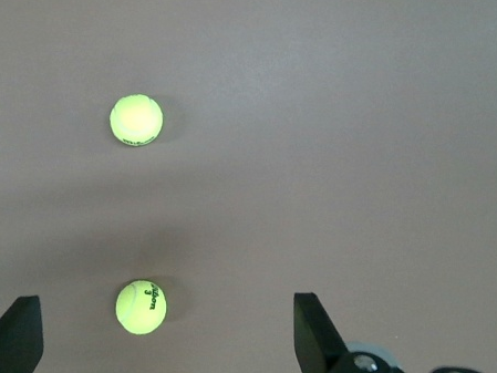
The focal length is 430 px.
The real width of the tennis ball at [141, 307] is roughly 6.5 cm.
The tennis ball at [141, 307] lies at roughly 55.0 cm from the camera.
